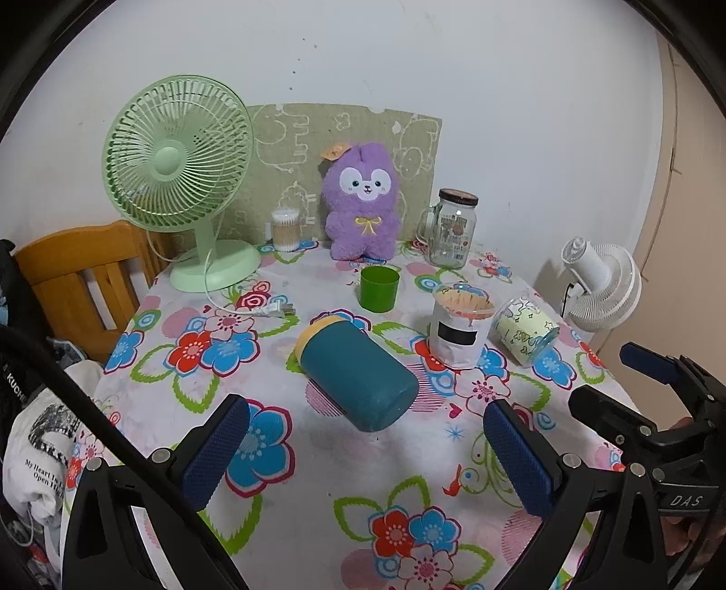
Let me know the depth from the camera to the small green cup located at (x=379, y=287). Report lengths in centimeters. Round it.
About 35 cm

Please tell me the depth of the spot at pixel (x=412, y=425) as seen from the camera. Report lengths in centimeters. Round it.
About 24 cm

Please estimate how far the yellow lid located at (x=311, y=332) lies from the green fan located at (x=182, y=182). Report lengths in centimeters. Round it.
About 24 cm

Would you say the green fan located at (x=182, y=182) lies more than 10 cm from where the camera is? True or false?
True

